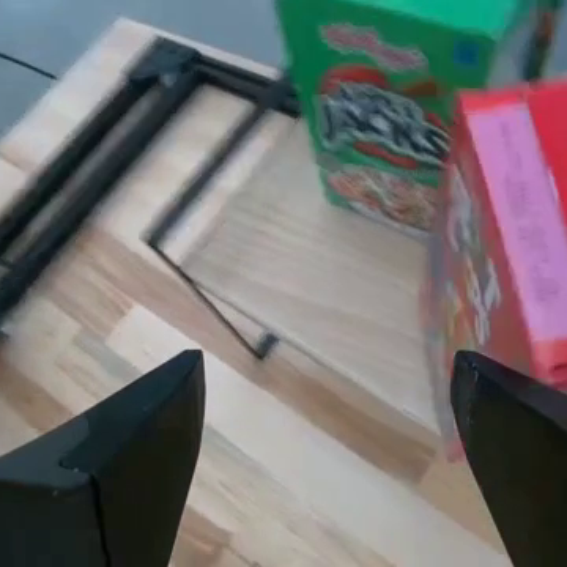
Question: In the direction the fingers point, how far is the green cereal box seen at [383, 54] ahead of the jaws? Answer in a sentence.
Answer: Moving straight along its axis, the tool tip reaches the level of the green cereal box after 3.0 in.

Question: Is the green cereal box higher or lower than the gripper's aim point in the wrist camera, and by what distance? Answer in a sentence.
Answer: In the wrist camera image, the vertical offset of the green cereal box from the gripper's pointing line is 2.7 in up.

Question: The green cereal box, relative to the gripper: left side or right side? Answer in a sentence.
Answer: Aligning the TCP with the green cereal box requires a shift to the right.

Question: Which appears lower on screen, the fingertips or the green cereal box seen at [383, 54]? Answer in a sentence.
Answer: The fingertips are lower in the picture.

